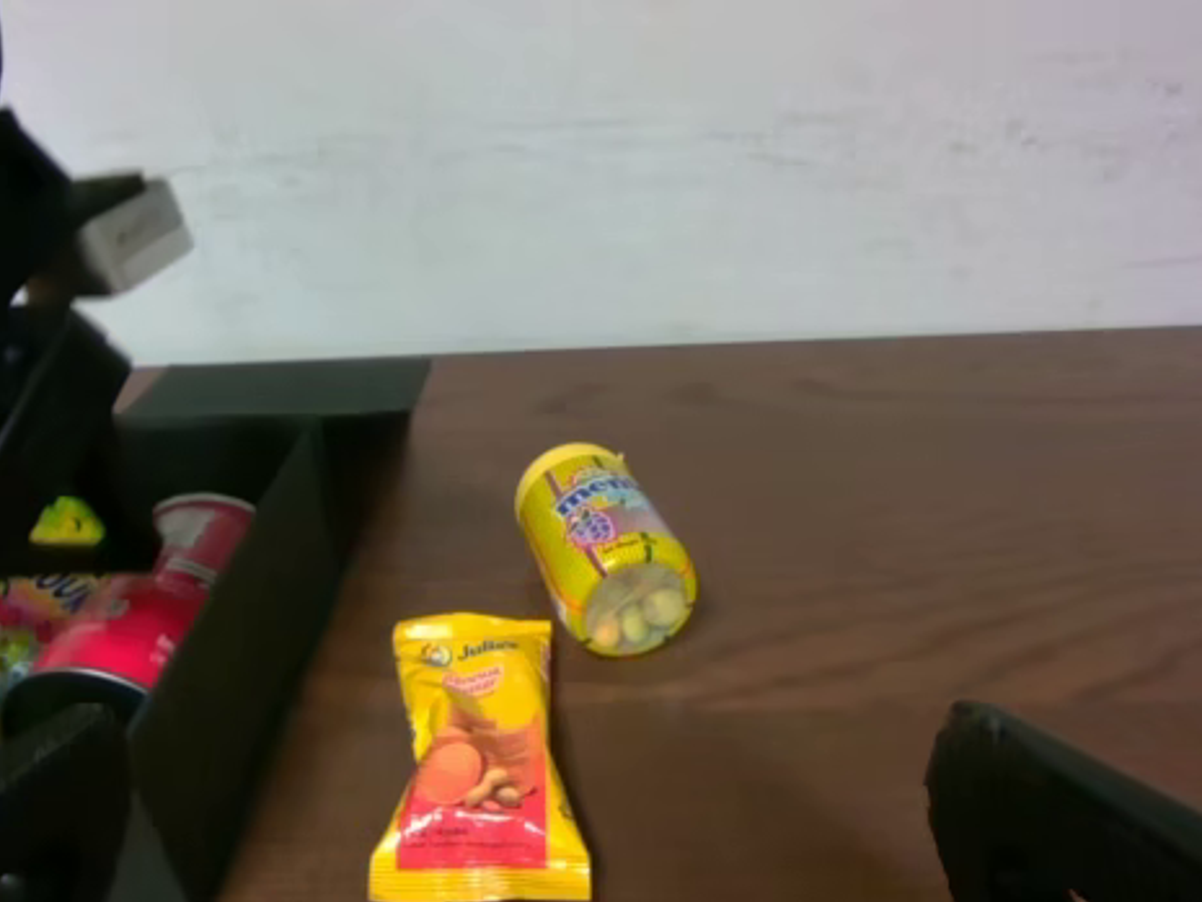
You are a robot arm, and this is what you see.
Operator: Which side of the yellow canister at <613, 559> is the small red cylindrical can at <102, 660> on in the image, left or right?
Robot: left
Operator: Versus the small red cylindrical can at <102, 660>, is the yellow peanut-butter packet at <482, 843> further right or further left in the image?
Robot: right
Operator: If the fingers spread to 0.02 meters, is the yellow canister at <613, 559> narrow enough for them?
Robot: no
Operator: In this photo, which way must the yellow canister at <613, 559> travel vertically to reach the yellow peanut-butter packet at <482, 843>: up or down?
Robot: down
